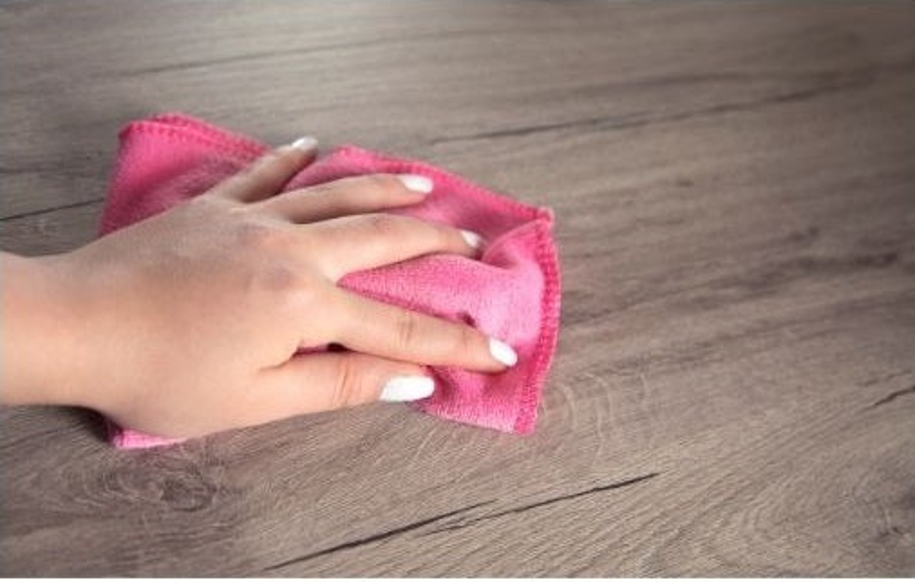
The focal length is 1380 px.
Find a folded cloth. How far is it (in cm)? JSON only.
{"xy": [409, 284], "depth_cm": 50.9}
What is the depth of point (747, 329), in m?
0.564
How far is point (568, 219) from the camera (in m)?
0.584
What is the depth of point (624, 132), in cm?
62.4
